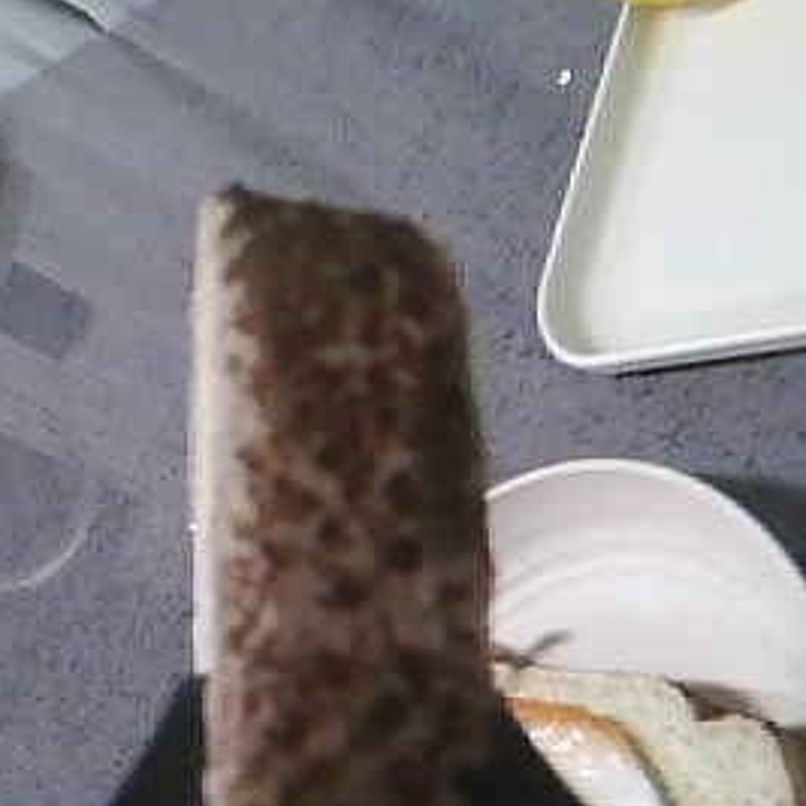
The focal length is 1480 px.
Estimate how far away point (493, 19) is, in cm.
57.0
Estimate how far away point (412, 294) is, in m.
0.10
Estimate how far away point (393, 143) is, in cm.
58.8
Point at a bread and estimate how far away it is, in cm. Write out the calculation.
Position in the image: (336, 593)
Edge pixels: (202, 662), (488, 653)
Size in the image = sqrt((488 - 202)^2 + (662 - 653)^2) = 286 px
Actual size: about 1.8 cm
Depth = focal length * actual size / size in the image = 1480 * 1.8 / 286 = 9.3 cm
